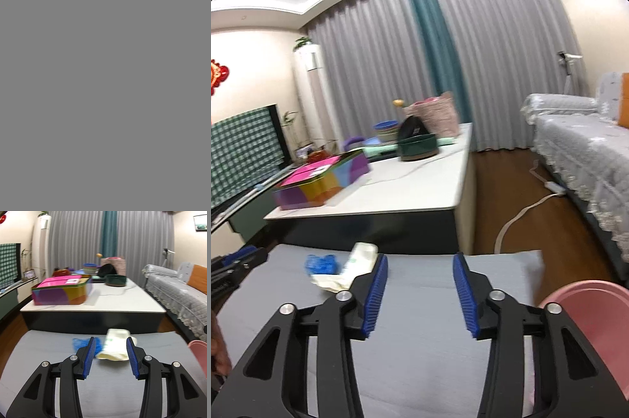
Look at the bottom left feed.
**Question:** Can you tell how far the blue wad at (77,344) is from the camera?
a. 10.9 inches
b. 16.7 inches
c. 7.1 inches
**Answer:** a

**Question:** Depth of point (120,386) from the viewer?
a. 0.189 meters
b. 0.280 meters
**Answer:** a

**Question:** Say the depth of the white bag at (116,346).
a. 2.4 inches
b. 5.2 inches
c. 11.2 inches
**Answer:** c

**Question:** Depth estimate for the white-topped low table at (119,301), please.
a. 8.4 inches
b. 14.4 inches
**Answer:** b

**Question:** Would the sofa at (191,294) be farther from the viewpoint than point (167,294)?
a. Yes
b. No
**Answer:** b

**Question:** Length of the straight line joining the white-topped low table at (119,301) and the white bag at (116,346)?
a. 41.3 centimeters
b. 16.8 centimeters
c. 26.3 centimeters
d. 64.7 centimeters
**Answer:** b

